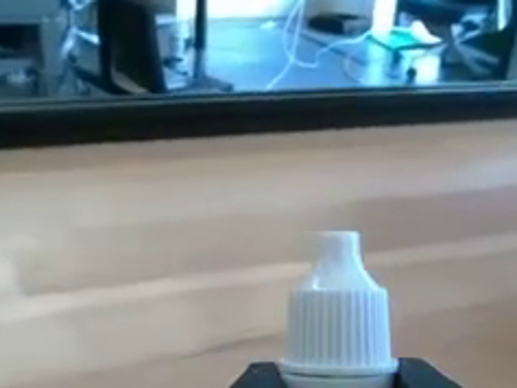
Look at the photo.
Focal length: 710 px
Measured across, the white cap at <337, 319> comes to 0.013 metres.
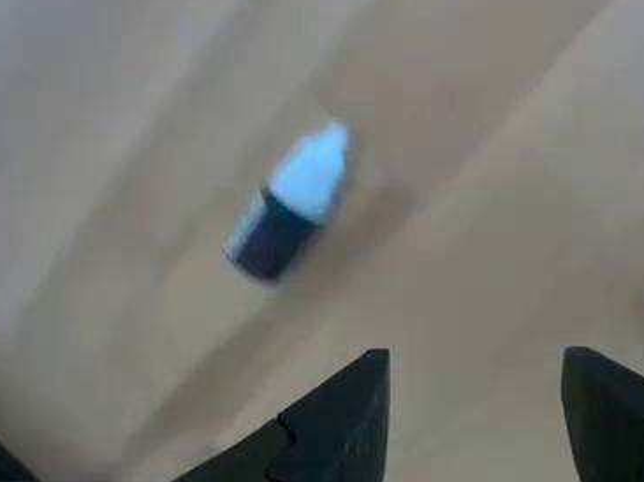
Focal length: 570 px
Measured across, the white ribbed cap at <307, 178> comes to 0.016 metres.
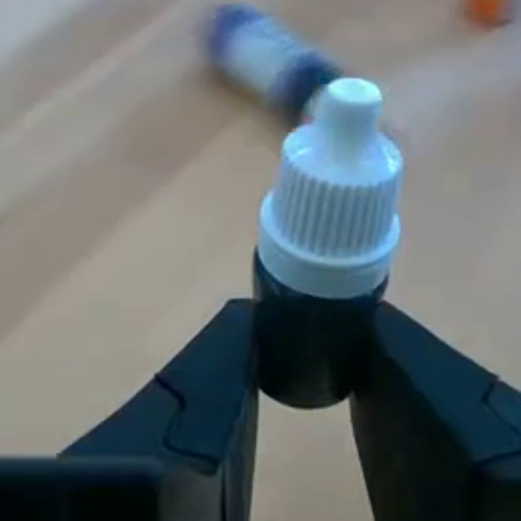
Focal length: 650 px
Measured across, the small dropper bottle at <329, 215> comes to 0.017 metres.
